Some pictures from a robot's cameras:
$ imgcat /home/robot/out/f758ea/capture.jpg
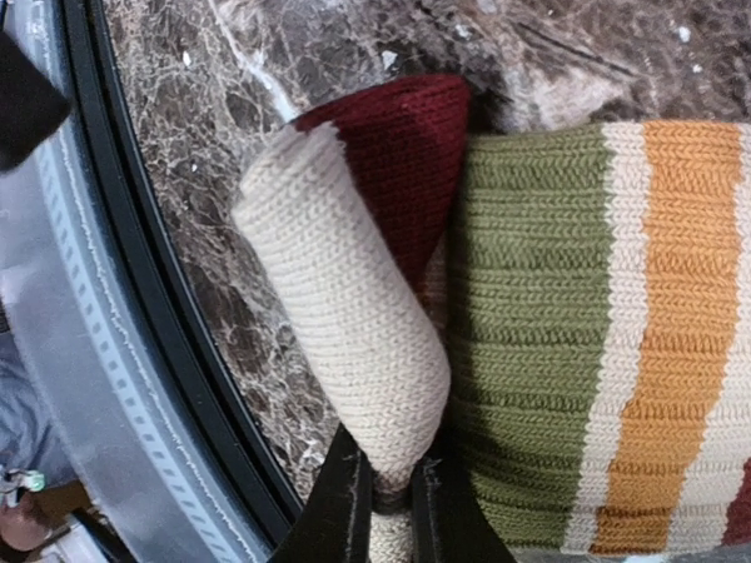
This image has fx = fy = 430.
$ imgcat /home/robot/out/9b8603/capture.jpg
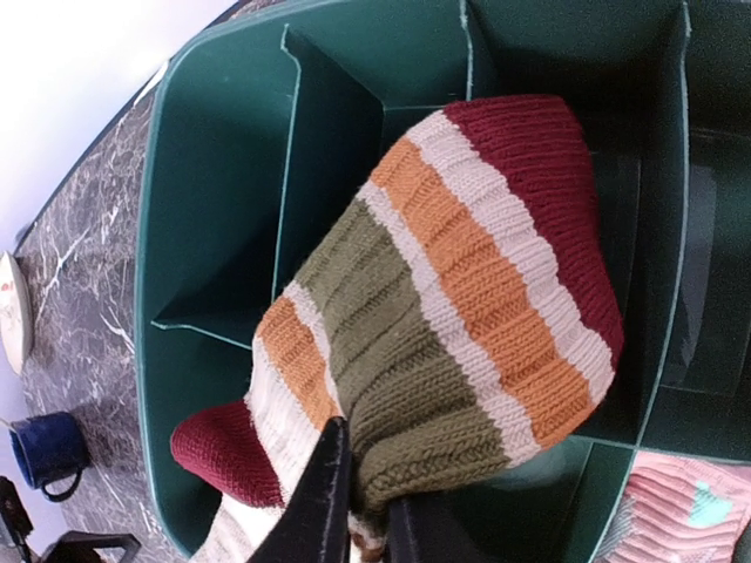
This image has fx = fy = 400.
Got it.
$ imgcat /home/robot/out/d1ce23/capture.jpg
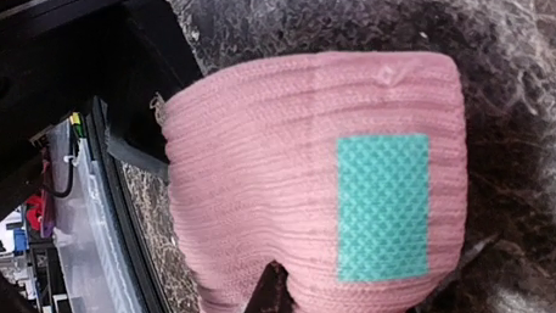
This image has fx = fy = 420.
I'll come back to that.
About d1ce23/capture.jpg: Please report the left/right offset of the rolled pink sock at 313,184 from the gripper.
left by 3 millimeters
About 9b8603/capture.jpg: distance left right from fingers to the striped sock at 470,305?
right by 19 millimeters
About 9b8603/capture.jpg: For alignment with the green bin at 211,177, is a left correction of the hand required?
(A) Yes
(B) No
A
